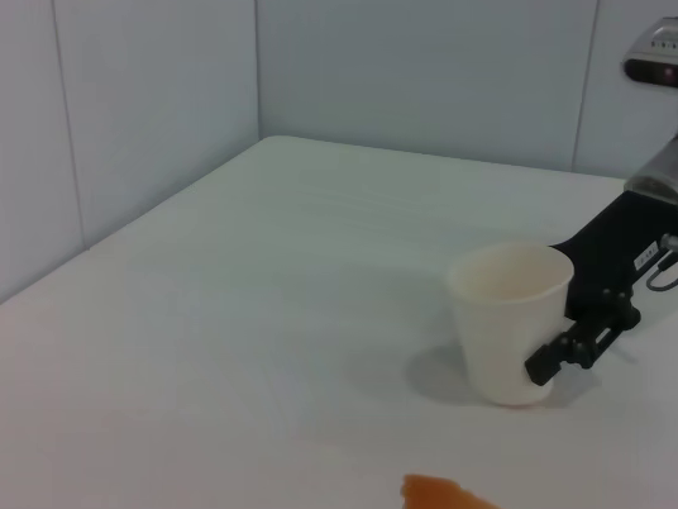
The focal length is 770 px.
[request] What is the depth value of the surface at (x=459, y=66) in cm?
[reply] Approximately 84.4 cm.
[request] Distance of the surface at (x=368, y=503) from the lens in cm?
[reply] Approximately 39.7 cm.
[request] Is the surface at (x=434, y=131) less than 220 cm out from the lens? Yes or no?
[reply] Yes.
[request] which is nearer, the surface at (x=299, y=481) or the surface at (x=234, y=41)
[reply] The surface at (x=299, y=481).
